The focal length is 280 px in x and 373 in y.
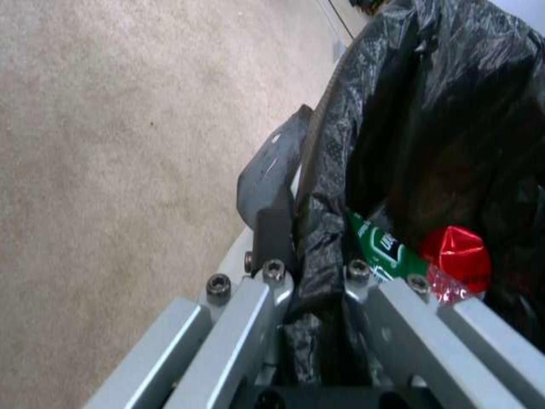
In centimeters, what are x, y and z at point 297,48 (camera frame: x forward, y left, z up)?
(133.5, -12.2, 56.0)

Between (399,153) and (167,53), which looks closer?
(399,153)

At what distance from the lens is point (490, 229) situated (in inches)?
8.18

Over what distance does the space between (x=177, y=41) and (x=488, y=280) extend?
0.76 metres

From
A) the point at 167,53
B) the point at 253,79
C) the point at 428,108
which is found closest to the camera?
the point at 428,108

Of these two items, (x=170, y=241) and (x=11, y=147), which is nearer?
(x=11, y=147)

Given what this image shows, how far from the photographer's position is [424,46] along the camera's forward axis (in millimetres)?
153

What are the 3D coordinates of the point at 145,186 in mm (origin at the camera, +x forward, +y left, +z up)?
(519, 241, 22)

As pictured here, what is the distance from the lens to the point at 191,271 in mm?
522

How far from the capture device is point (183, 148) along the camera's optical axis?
614 millimetres

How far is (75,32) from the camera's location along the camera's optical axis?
20.86 inches

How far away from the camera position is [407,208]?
20.9 centimetres

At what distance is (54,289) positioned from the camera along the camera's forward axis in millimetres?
372

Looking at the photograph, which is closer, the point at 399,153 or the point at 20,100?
the point at 399,153

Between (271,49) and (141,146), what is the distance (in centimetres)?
73.7

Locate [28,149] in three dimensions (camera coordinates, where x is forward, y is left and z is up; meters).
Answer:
(0.408, 0.366, 0.060)

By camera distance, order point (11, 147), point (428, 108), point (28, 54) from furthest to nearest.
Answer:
point (28, 54) > point (11, 147) > point (428, 108)

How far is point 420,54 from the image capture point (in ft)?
0.51

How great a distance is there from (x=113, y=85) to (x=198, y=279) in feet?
1.10

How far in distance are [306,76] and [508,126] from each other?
1175 mm

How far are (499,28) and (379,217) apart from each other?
0.11 meters

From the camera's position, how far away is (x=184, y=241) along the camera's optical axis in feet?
1.76

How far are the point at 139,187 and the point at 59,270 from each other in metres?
0.17
